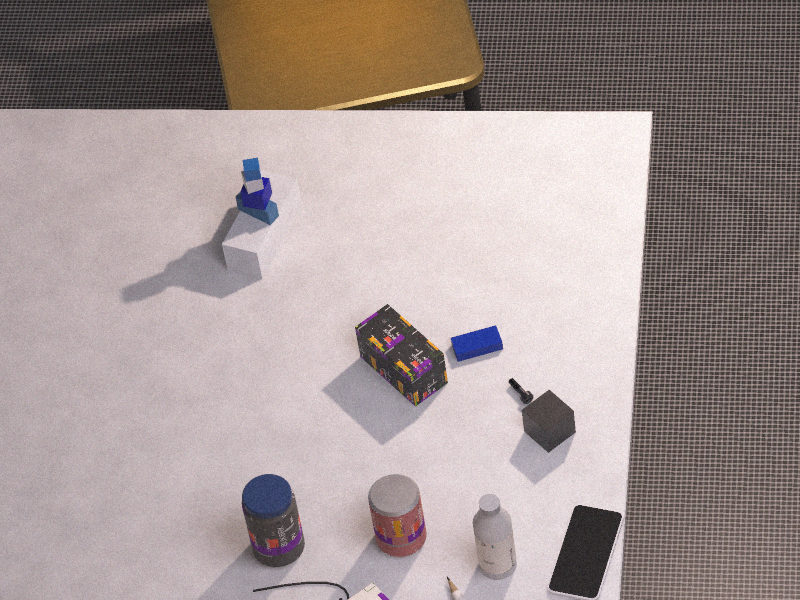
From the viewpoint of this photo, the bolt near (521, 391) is 4.87 m away.
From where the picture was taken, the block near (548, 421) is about 4.78 m away.
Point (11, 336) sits 5.05 m from the camera.
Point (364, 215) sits 5.13 m from the camera.
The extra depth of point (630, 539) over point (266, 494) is 0.81 m.
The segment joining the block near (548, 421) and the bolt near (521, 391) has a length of 0.11 m.
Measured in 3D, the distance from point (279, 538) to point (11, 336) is 0.64 m.
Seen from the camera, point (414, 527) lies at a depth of 4.67 m.
